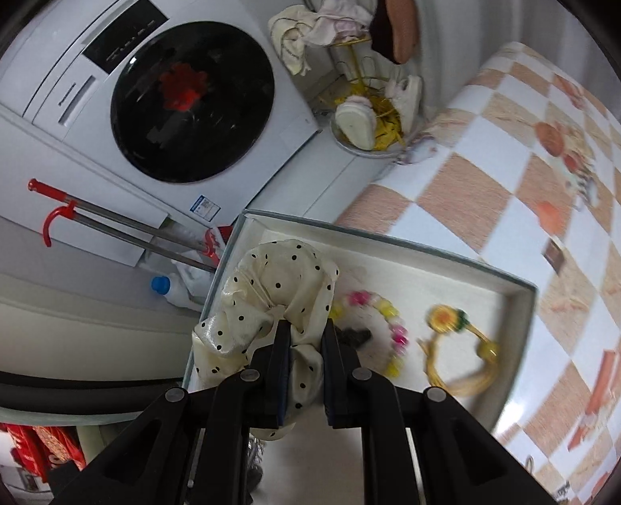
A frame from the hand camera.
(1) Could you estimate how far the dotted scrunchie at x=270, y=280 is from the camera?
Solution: Somewhere near 13.0 cm.
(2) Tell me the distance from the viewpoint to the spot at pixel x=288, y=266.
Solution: Approximately 13.3 cm.
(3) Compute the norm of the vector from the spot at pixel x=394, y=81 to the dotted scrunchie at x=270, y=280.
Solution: ~84.9 cm
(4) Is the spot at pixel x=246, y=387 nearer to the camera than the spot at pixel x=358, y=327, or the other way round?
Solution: The spot at pixel x=246, y=387, it seems.
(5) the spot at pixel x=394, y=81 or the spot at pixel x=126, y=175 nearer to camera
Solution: The spot at pixel x=126, y=175, by the look of it.
